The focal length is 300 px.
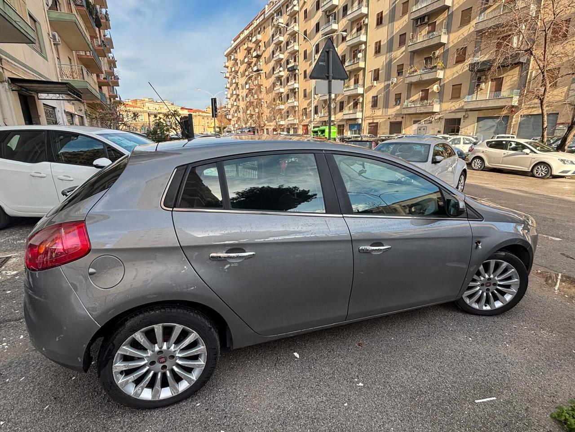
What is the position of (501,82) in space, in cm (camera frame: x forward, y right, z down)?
(2528, 1775, -1105)

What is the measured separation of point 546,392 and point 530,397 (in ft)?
0.46

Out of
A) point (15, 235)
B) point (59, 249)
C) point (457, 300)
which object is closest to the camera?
point (59, 249)

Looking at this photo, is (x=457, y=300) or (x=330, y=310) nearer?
(x=330, y=310)

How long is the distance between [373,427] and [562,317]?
7.47 ft

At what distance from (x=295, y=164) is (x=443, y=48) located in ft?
111

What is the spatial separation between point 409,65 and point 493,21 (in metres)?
8.65

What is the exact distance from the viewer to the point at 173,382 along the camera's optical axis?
187cm

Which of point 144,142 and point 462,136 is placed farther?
point 462,136

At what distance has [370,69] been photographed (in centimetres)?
3616

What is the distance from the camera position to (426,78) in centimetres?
2944

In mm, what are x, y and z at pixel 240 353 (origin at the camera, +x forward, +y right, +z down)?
(2367, -368, 1062)

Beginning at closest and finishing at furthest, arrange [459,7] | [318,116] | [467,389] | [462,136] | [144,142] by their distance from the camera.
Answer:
[467,389]
[144,142]
[462,136]
[459,7]
[318,116]

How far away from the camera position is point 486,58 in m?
24.6

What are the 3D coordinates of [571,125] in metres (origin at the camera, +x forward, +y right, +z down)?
(14.77, 13.75, -4.36)

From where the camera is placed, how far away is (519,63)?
2383cm

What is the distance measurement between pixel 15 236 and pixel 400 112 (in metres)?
34.9

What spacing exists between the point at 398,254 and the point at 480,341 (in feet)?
3.57

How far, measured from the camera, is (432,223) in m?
2.33

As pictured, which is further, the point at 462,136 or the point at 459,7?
the point at 459,7

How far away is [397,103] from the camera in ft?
110

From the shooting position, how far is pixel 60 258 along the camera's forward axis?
5.31 ft

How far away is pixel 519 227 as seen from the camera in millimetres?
2711
